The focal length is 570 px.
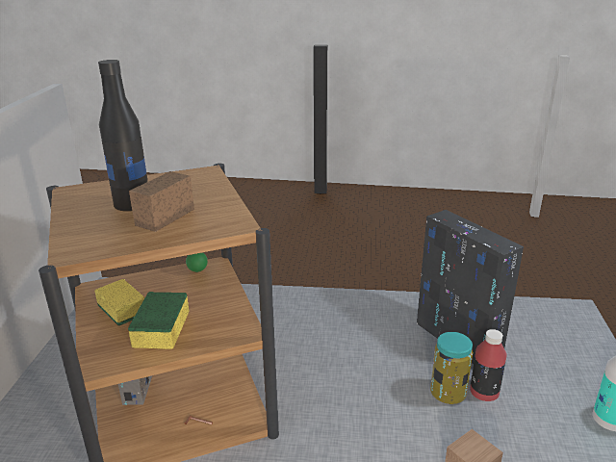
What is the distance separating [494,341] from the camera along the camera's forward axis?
1073 mm

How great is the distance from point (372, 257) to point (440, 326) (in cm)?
165.6

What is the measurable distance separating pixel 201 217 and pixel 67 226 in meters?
0.20

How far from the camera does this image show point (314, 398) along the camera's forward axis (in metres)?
1.13

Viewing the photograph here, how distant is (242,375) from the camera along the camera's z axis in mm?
1170

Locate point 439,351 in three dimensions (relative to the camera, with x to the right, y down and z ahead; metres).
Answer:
(0.249, 0.229, 1.083)

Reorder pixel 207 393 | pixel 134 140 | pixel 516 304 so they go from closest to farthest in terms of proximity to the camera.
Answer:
pixel 134 140 < pixel 207 393 < pixel 516 304

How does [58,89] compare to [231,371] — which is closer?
[231,371]

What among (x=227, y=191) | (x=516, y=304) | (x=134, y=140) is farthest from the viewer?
(x=516, y=304)

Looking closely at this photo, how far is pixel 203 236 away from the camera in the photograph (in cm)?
84.7

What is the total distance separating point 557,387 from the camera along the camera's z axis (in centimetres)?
115.6

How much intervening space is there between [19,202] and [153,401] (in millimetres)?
492

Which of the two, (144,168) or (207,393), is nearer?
(144,168)

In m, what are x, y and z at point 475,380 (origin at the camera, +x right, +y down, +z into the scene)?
(0.329, 0.293, 1.119)

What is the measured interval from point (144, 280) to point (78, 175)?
451 millimetres

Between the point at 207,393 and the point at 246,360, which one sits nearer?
the point at 207,393

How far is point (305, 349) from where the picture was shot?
4.162 ft

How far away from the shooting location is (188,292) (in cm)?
108.1

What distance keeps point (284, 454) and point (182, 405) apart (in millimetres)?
225

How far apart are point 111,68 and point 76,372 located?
17.70 inches

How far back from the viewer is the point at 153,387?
3.749 feet

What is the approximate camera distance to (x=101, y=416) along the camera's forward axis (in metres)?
1.07

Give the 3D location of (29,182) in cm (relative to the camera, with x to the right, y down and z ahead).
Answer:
(-58.8, -10.3, 120.7)
